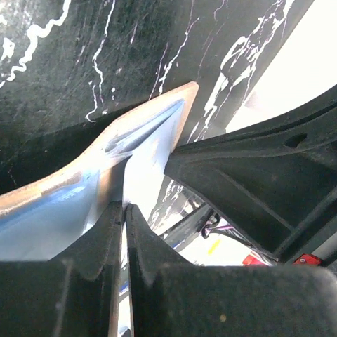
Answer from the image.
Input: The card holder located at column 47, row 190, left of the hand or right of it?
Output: To line up with the card holder located at column 47, row 190, the gripper must shift left.
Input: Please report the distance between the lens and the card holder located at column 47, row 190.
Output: The depth of the card holder located at column 47, row 190 is 109 mm.
